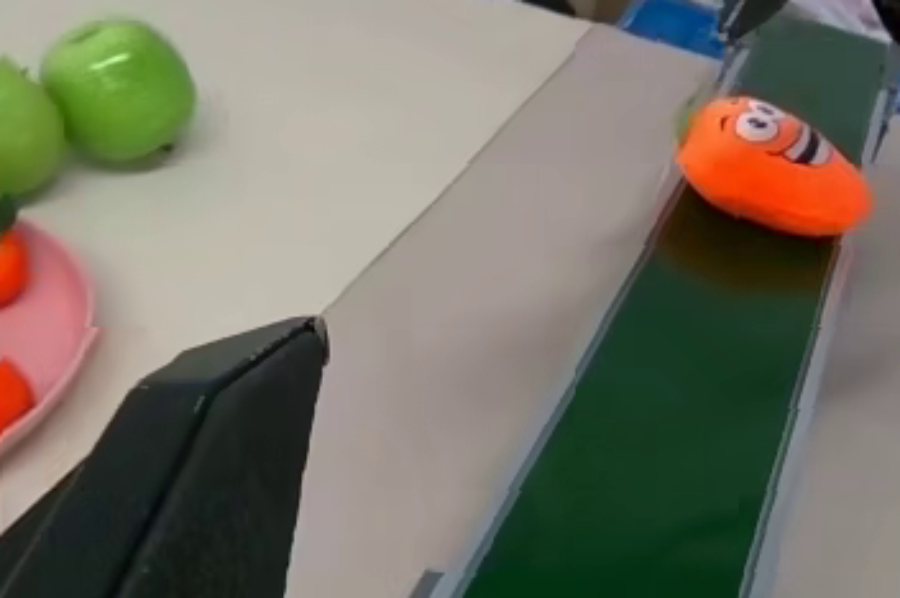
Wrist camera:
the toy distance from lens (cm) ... 42.1
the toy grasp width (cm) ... 4.8
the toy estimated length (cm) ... 8.7
